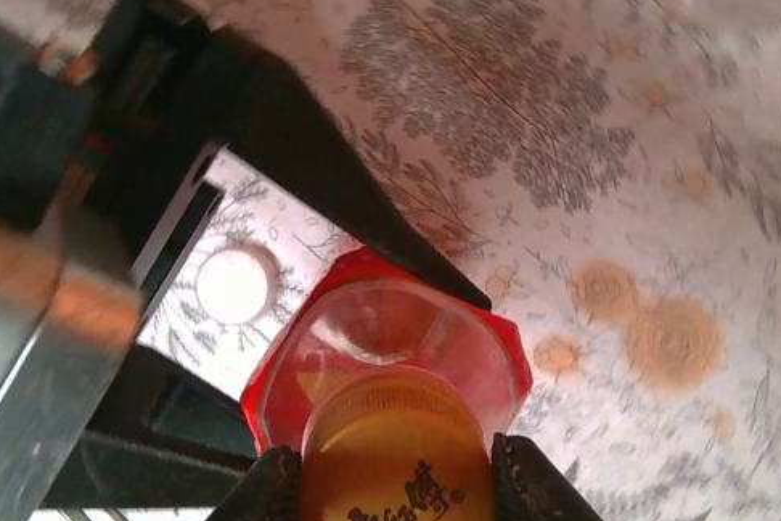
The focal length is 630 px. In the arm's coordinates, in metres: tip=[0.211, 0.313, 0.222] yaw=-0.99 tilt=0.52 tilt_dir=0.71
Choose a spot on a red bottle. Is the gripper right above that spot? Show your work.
Red bottle: pixel (396, 314)
Going straight down, the gripper lands at: (421, 347)
Error right in the picture ≈ -0.002 m
Error up in the picture ≈ 0.023 m
Picture right, in the arm's axes = (cos(yaw), sin(yaw)) = (cos(-0.99), sin(-0.99)) = (0.549, -0.836)
Picture up, in the arm's axes = (-sin(yaw), cos(yaw)) = (0.836, 0.549)
Move = error right × picture right + error up × picture up = -0.002 × (0.549, -0.836) + 0.023 × (0.836, 0.549) = (0.018, 0.014) m
New position = tip + move = (0.211, 0.313) + (0.018, 0.014) = (0.229, 0.327) m
Length of the move = √(0.018² + 0.014²) = 0.023 m
Lined up (within 0.02 m)? 0.023 ≥ 0.02, so no
